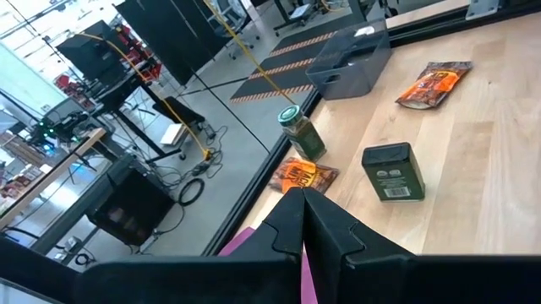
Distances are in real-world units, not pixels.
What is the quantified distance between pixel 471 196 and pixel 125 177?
2410 mm

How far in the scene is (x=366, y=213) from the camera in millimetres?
391

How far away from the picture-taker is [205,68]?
5.78m

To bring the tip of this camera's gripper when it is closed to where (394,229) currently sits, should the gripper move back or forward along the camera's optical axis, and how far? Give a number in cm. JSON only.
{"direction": "forward", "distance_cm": 24.2}

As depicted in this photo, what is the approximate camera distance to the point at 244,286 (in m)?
0.04

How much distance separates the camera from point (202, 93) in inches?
184.70

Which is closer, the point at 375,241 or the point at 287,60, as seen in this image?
the point at 375,241

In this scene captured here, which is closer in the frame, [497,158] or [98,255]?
[497,158]

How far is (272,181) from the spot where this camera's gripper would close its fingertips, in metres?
0.43

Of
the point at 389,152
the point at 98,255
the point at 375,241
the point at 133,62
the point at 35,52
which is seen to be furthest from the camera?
the point at 35,52

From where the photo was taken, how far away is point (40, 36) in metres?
3.61

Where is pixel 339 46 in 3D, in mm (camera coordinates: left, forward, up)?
(-176, 722, 287)

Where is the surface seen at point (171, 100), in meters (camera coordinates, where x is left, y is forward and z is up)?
(1.185, 3.187, 0.626)

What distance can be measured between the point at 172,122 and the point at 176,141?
40.5 centimetres

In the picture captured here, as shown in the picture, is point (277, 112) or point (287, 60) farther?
point (287, 60)

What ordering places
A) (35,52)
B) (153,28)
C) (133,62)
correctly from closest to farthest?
1. (133,62)
2. (35,52)
3. (153,28)

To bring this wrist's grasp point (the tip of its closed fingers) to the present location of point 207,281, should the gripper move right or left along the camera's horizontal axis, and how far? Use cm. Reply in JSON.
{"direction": "left", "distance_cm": 1.8}

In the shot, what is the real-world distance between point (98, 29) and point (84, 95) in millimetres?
721

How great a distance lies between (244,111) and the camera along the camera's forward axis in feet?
10.49

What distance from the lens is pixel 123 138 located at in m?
3.38

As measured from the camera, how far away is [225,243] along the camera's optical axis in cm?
49.0

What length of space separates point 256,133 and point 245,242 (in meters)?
2.61

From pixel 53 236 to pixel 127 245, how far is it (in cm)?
54.3

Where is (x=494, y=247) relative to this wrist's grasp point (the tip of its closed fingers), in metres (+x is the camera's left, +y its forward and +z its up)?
(-0.220, 0.172, -0.077)

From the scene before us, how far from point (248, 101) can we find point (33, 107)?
2797mm

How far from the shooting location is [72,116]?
2506 millimetres

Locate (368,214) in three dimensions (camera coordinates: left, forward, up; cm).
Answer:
(-13.6, 38.8, -8.5)
